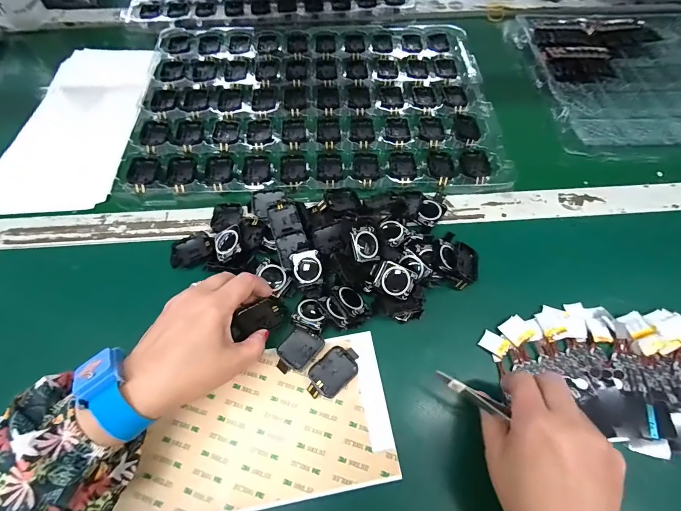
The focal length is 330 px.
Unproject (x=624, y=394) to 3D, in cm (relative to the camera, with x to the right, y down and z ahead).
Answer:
(25.3, 12.3, 29.6)

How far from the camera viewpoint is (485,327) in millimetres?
334

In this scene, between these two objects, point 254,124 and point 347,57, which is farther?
point 347,57

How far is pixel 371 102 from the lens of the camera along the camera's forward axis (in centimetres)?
47.3

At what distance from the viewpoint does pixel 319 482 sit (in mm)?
276

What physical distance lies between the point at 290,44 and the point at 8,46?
469mm

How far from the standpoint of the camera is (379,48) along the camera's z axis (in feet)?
1.748

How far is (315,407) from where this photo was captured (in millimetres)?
300

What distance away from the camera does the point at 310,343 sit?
32.0cm

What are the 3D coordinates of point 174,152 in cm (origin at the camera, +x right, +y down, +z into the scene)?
(-21.2, -13.1, 42.4)

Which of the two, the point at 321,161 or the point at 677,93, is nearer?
the point at 321,161

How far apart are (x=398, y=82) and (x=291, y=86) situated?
0.159 metres

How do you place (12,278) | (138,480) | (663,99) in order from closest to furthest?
1. (138,480)
2. (12,278)
3. (663,99)

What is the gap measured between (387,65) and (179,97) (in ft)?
1.020

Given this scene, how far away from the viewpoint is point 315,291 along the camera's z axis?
33.8 centimetres

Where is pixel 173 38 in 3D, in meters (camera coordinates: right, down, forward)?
(-0.262, -0.340, 0.521)

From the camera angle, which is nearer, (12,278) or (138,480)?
(138,480)

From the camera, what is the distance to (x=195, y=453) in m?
0.284

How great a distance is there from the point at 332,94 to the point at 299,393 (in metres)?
0.399

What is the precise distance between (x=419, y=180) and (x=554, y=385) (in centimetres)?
25.7

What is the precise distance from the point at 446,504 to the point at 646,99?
2.035 ft

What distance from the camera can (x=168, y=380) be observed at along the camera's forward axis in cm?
22.5

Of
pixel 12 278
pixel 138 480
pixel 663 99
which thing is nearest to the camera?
pixel 138 480
